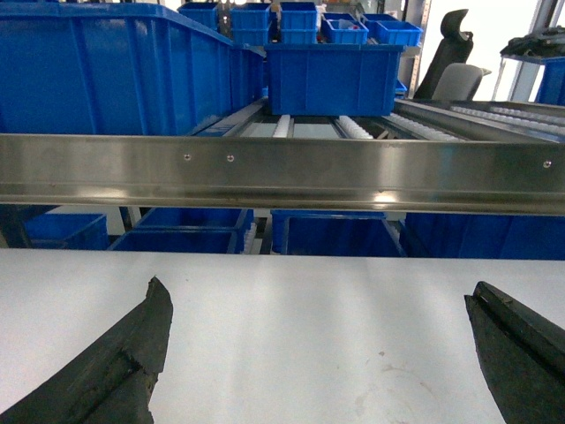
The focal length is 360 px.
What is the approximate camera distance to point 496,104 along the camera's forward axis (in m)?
1.356

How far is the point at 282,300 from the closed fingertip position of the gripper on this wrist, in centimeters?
37.7

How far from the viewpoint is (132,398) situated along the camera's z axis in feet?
0.272

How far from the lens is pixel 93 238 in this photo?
1.406m

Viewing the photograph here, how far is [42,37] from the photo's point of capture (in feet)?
1.374

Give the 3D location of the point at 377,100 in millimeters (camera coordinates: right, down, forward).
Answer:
(223, -313, 926)

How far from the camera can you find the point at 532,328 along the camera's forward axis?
0.266 feet

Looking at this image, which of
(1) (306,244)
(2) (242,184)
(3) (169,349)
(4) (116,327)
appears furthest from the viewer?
(1) (306,244)

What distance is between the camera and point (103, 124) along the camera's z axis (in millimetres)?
465

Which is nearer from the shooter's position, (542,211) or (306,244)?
(542,211)

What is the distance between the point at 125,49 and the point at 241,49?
0.509 metres

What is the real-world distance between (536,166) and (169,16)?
509 millimetres

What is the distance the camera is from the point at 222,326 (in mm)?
427

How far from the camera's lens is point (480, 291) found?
94 mm

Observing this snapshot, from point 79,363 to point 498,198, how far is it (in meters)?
0.538

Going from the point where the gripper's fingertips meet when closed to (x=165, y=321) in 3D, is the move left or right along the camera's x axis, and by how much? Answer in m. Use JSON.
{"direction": "left", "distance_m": 0.043}

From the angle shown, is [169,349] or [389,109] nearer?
[169,349]

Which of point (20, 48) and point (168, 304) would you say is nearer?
point (168, 304)

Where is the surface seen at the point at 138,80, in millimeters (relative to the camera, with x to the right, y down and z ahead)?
(-192, -174, 439)

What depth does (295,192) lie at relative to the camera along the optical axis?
49.1 centimetres

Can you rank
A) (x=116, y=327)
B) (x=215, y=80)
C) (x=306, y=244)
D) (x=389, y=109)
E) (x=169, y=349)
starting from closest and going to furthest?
(x=116, y=327) < (x=169, y=349) < (x=215, y=80) < (x=389, y=109) < (x=306, y=244)

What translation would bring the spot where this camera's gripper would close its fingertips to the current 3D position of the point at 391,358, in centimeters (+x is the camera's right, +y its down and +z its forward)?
(10.1, 13.1, 29.0)

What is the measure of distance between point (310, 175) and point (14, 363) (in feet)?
1.324

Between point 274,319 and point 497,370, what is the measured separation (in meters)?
0.370

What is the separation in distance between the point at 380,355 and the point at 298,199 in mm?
226

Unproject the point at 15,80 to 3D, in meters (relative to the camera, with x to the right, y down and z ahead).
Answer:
(-0.348, -0.175, 0.443)

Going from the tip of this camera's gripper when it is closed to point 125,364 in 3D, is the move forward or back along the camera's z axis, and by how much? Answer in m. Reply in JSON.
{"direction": "back", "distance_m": 0.020}
